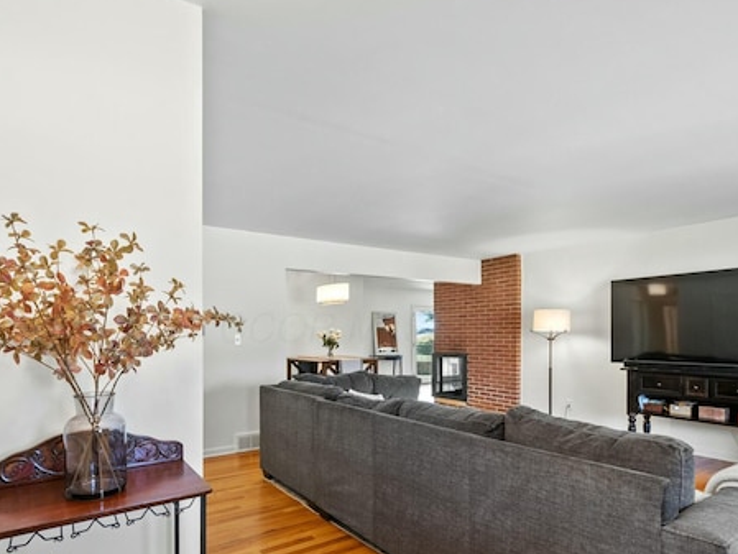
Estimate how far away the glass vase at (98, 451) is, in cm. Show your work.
Edge pixels: (90, 392), (98, 498)
Physical size ≈ 25.1 cm
Apparent size = √((98 - 90)² + (498 - 392)²) = 106 px
Focal length ≈ 450 px
Distance from the camera = focal length · physical size / apparent size = 450 · 25.1 / 106 = 106.6 cm
